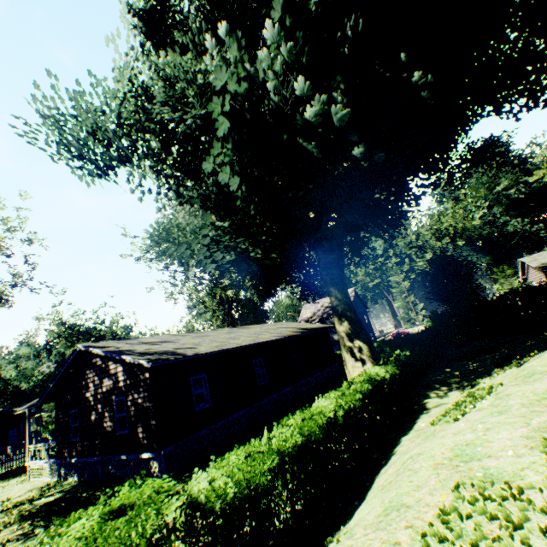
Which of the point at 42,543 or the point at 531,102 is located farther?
the point at 531,102

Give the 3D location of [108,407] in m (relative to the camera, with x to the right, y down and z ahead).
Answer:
(-8.10, 6.58, 13.46)

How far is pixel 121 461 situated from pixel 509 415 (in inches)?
587

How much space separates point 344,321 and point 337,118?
12069mm

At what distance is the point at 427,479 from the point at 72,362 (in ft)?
59.0

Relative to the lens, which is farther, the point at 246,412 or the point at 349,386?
the point at 246,412

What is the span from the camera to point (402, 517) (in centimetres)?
370

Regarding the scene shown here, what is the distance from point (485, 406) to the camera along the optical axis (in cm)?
561

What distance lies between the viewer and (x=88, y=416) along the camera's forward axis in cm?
1450

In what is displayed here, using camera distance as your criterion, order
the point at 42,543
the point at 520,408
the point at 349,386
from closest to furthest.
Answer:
the point at 42,543, the point at 520,408, the point at 349,386

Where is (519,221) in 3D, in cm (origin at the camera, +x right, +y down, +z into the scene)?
(5430, -1143, 6044)

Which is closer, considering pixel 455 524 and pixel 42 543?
pixel 455 524

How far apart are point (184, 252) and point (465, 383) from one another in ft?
48.5

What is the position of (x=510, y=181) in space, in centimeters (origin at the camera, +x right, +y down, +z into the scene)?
(5301, -2053, 6112)

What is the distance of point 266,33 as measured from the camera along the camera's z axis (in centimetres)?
600

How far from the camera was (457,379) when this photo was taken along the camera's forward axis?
13.2 meters

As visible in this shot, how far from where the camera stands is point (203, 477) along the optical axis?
4.88 meters

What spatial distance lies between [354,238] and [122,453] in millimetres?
23993

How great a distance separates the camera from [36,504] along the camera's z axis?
12.4 metres

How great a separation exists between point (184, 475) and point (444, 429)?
1000 cm

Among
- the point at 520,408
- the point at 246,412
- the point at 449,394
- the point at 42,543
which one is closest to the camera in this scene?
the point at 42,543

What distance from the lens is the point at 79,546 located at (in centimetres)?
324

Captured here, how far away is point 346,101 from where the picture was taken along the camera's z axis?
876 cm
